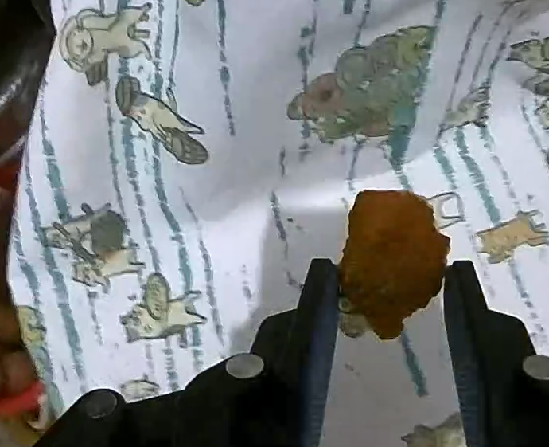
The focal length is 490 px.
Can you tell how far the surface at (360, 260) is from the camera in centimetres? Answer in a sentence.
From where the picture was taken, the surface at (360, 260) is about 12.5 centimetres away.

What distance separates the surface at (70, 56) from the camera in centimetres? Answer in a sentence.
Seen from the camera, the surface at (70, 56) lies at a depth of 18.9 centimetres.

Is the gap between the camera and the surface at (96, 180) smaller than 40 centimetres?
yes

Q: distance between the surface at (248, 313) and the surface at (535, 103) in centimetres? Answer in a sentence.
Measured point to point, the surface at (248, 313) and the surface at (535, 103) are 22.6 centimetres apart.

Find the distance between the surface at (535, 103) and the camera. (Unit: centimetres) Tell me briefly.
The camera depth at the surface at (535, 103) is 28.2 centimetres.

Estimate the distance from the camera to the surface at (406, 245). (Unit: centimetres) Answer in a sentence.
Relative to the camera, the surface at (406, 245) sits at a depth of 12.4 centimetres.

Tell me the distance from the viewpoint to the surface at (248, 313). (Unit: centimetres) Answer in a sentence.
Relative to the camera, the surface at (248, 313) sits at a depth of 26.9 centimetres.

